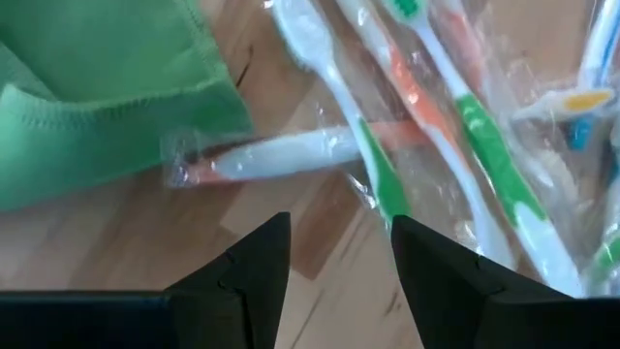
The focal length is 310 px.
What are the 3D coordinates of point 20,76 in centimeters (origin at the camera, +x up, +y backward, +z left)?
(2.9, -8.9, 8.3)

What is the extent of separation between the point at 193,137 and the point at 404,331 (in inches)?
4.66

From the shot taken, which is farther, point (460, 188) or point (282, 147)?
point (460, 188)

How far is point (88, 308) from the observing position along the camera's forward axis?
3.4cm

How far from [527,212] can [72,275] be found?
17.1cm

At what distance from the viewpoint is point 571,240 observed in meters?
0.16

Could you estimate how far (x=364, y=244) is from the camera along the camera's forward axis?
12.9cm

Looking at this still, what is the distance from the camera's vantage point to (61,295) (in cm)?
3.6

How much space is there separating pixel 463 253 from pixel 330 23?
0.311 feet

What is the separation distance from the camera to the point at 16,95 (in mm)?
66

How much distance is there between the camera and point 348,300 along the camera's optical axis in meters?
0.13

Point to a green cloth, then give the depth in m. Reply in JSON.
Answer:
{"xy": [107, 87], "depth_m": 0.098}

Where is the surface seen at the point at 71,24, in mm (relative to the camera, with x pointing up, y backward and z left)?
(46, -94, 73)

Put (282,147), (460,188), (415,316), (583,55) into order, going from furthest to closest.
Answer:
(583,55)
(460,188)
(282,147)
(415,316)

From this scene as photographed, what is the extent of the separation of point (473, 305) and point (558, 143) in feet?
0.45

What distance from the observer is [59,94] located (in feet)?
0.31

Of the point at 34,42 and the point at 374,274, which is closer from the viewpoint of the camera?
the point at 34,42

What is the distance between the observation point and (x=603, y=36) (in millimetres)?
154
